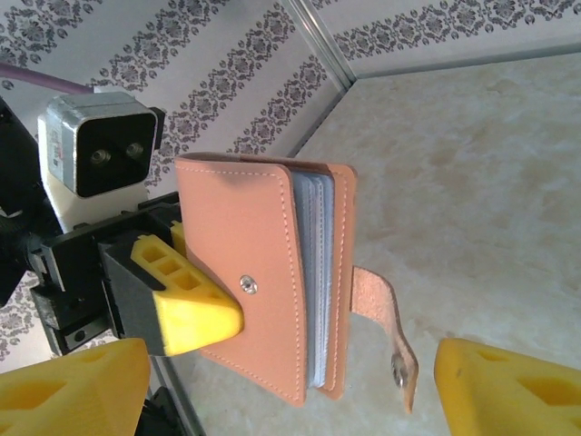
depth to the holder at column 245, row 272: 15 centimeters
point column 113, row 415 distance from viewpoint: 8 centimeters
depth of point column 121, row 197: 20 centimeters
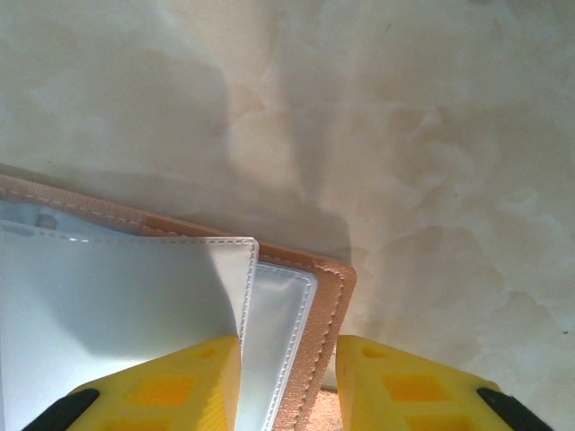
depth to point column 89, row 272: 8 centimeters
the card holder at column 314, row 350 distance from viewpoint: 10 centimeters
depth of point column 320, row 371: 10 centimeters
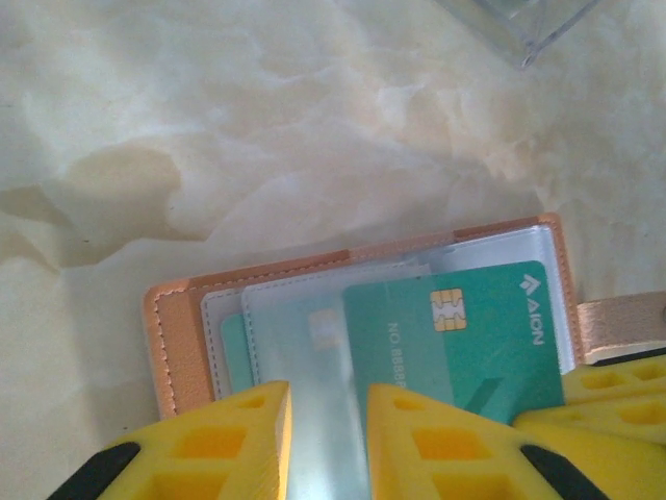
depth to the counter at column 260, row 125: 12 centimeters
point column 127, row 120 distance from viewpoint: 10 centimeters
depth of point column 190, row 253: 11 centimeters
